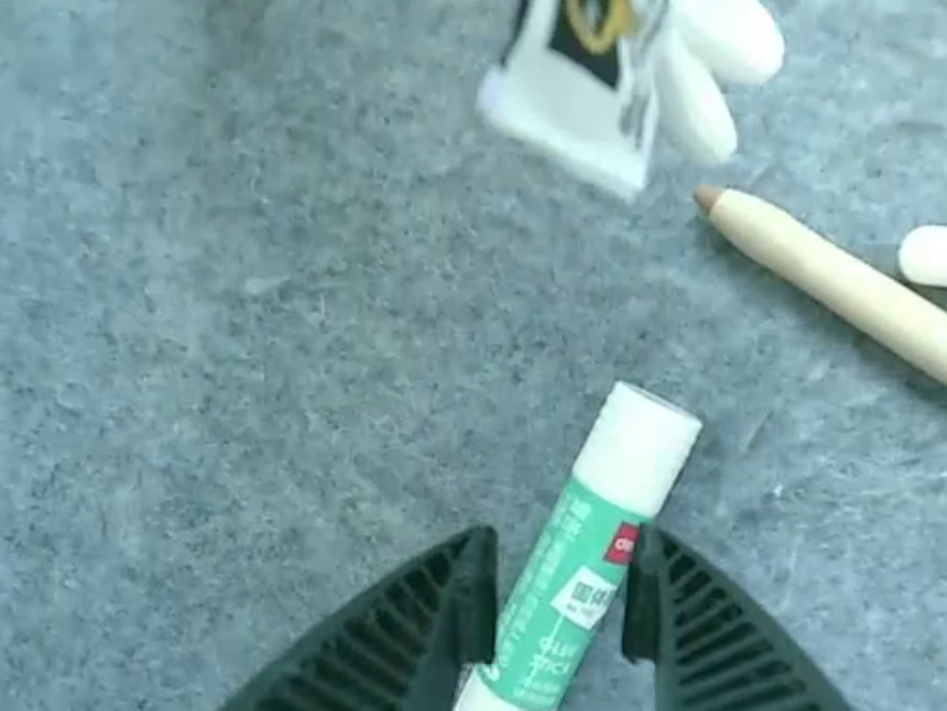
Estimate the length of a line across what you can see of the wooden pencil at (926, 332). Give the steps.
True size ≈ 1.1 cm
Opposite edges: (908, 360), (941, 310)
Size in the image = sqrt((941 - 908)^2 + (360 - 310)^2) = 60 px
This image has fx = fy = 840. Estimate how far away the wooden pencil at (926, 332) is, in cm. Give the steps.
Distance from the camera = focal length * true size / size in the image = 840 * 1.1 / 60 = 15.4 cm
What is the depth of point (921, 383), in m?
0.165
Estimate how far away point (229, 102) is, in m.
0.216
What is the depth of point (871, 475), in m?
0.168
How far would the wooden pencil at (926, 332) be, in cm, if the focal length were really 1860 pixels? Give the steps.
Distance from the camera = focal length * true size / size in the image = 1860 * 1.1 / 60 = 34.1 cm
